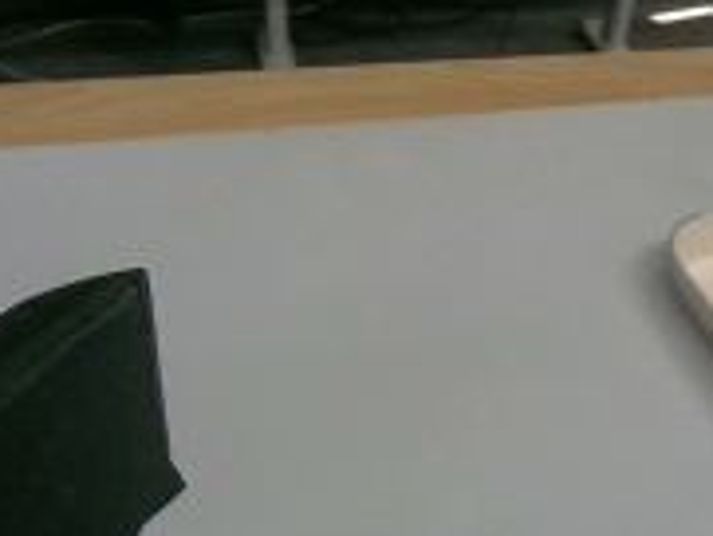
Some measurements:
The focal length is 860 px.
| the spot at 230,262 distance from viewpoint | 327 mm |
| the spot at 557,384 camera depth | 279 mm |
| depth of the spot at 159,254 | 331 mm |
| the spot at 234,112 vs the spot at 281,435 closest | the spot at 281,435 |
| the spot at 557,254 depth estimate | 333 mm |
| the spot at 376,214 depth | 352 mm |
